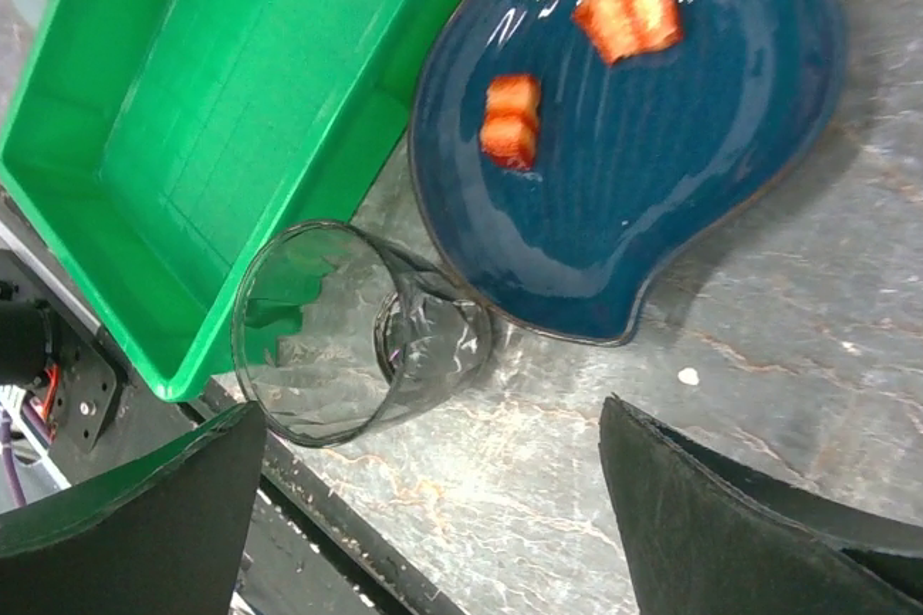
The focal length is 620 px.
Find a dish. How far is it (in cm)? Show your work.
Position in the image: (679, 127)
Opposite edges: (412, 172), (781, 172)
Size in pixels = 781 - 412 = 369 px
Real size ≈ 14.4 cm
Distance from the camera = focal length * real size / size in pixels = 620 * 14.4 / 369 = 24.2 cm
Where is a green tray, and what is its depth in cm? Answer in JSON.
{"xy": [210, 112], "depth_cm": 38.3}
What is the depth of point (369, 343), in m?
0.314
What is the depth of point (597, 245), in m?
0.249
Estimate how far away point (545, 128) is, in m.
0.264
